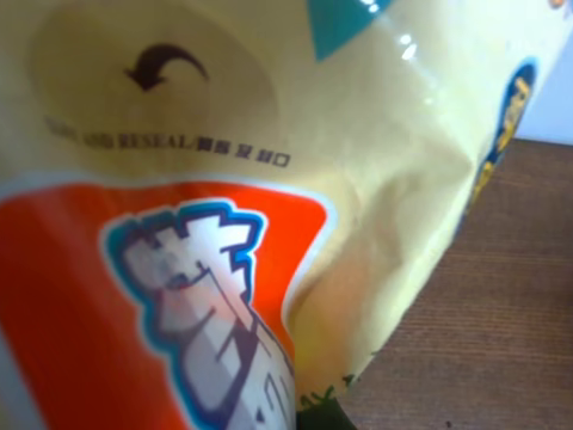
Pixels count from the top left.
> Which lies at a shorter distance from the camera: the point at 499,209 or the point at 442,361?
The point at 442,361 is nearer.
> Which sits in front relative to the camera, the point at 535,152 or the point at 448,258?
The point at 448,258 is closer.
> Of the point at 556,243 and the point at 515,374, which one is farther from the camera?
The point at 556,243.
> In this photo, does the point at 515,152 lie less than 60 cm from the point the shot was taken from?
yes
